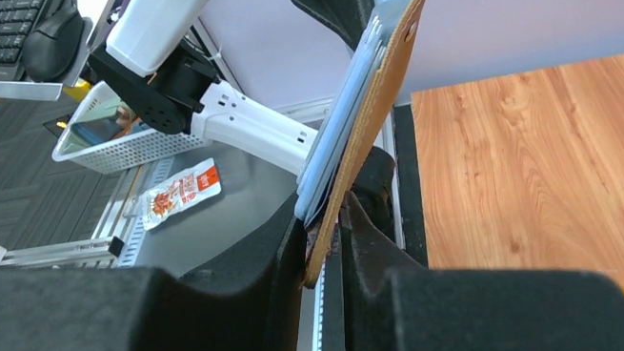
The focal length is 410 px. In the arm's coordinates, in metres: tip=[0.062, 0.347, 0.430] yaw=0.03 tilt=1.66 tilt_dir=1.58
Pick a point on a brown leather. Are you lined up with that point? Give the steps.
Brown leather: at (388, 79)
Spot straight below the gripper: below the picture
Gap right in the picture ≈ 0.031 m
Gap up in the picture ≈ 0.003 m
Picture right, in the arm's axes = (cos(yaw), sin(yaw)) = (cos(0.03), sin(0.03)) = (1.000, 0.030)
Picture up, in the arm's axes = (-sin(yaw), cos(yaw)) = (-0.030, 1.000)
Move = gap right × picture right + gap up × picture up = 0.031 × (1.000, 0.030) + 0.003 × (-0.030, 1.000) = (0.031, 0.004) m
New position = tip + move = (0.062, 0.347) + (0.031, 0.004) = (0.093, 0.351) m
Length of the move = √(0.031² + 0.004²) = 0.031 m
Lined up (within 0.02 m)? 0.031 ≥ 0.02, so no
